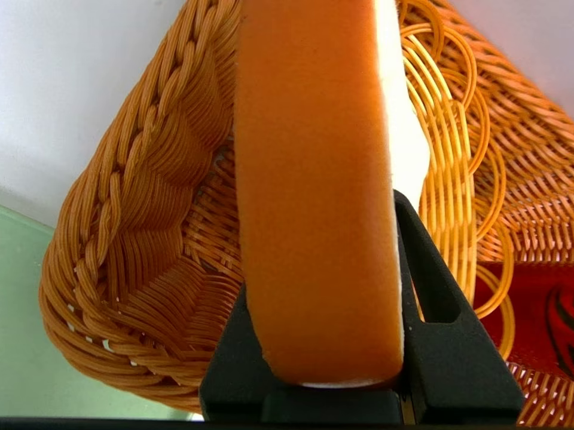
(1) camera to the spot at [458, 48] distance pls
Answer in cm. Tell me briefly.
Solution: Seen from the camera, the spot at [458, 48] lies at a depth of 18.3 cm.
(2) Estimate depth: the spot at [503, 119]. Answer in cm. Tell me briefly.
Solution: From where the picture was taken, the spot at [503, 119] is about 21.1 cm away.
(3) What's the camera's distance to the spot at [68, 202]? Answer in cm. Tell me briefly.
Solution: The range from the camera to the spot at [68, 202] is 11.8 cm.
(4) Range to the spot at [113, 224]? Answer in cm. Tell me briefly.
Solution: Along the camera's viewing axis, the spot at [113, 224] is 11.9 cm out.
